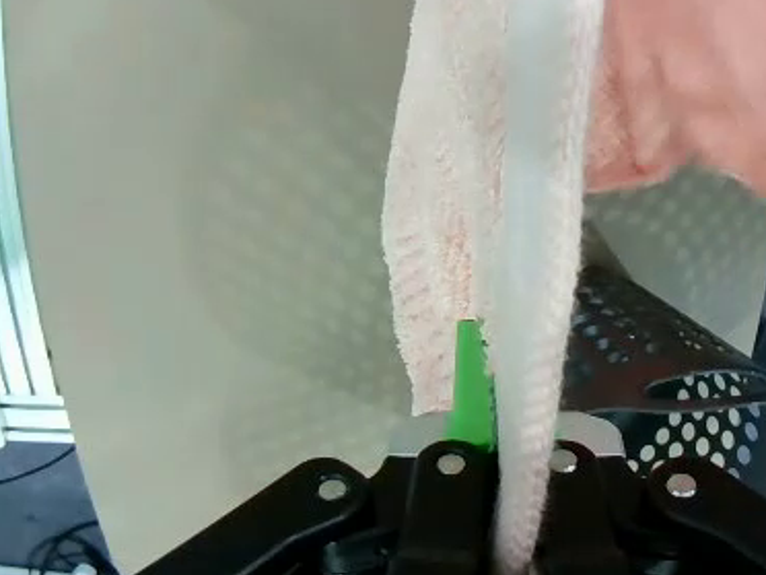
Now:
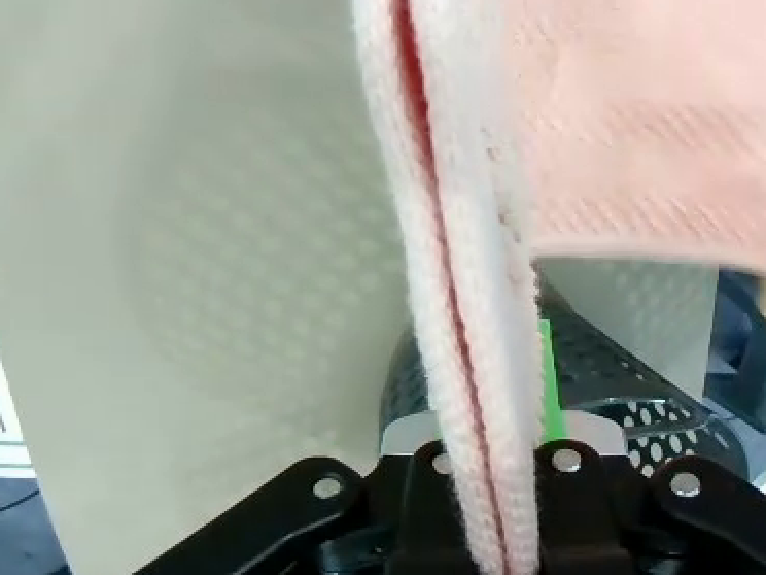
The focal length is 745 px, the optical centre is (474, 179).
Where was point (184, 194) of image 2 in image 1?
[252, 151]
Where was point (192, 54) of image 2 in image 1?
[269, 6]
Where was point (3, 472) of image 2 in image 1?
[31, 437]
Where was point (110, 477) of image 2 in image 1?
[153, 442]
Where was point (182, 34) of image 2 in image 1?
out of view
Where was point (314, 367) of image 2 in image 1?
[374, 332]
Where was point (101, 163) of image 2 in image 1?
[166, 116]
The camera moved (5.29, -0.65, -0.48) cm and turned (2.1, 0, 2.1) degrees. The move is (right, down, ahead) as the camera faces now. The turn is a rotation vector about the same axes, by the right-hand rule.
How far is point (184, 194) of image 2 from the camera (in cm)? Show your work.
Match in image 1: (252, 151)
Lens distortion: too large to triangulate
Depth by eye ≈ 49.8 cm
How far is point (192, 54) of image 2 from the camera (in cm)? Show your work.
Match in image 1: (269, 6)
Lens distortion: too large to triangulate
Depth by eye ≈ 47.7 cm
